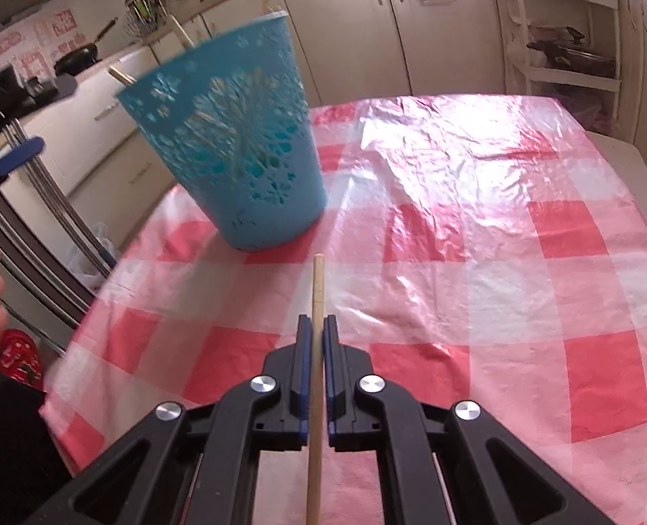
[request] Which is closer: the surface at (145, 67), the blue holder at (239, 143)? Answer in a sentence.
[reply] Looking at the surface at (145, 67) and the blue holder at (239, 143), the camera sits closer to the blue holder at (239, 143).
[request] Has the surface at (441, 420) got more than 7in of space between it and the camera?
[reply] no
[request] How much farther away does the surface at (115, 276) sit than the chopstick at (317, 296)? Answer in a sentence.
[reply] The range offset of the surface at (115, 276) beyond the chopstick at (317, 296) is 5.3in.
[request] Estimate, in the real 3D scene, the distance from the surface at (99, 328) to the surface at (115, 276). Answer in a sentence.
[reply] Measured in 3D, the distance from the surface at (99, 328) to the surface at (115, 276) is 2.7in.
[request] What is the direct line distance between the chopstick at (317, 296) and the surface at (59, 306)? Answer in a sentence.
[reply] Going straight from the chopstick at (317, 296) to the surface at (59, 306) covers 20.3in.
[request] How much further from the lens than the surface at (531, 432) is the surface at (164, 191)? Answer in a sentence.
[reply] The surface at (164, 191) is more remote from the camera than the surface at (531, 432) by 47.1in.
